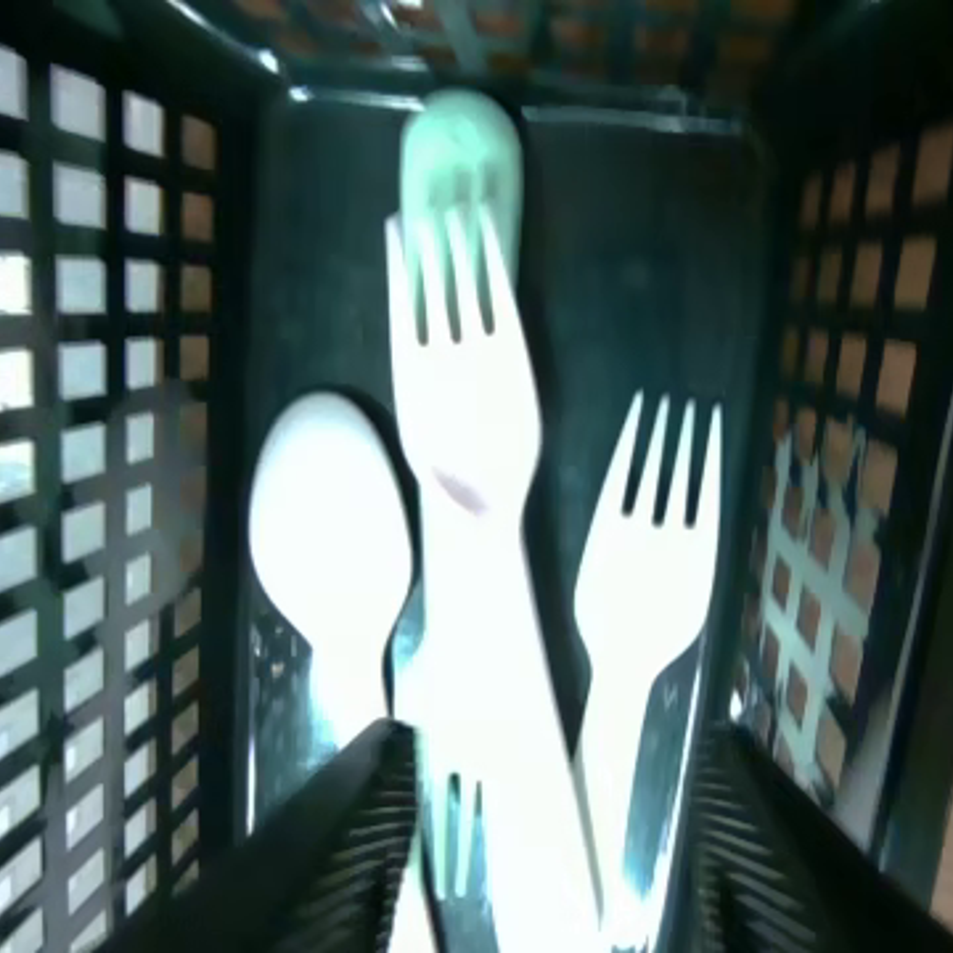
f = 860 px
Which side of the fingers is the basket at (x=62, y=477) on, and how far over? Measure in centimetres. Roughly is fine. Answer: Left 7 cm
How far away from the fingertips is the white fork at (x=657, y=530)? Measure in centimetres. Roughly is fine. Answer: Roughly 8 cm
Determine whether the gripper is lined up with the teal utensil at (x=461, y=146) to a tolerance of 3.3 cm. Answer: No
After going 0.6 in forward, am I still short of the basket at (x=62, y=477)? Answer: Yes
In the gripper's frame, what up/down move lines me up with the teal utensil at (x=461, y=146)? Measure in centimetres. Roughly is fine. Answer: Up 6 cm
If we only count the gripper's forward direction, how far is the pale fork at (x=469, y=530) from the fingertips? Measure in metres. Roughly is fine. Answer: Roughly 0.07 m
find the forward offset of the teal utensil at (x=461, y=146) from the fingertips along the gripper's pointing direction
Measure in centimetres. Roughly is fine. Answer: Roughly 9 cm
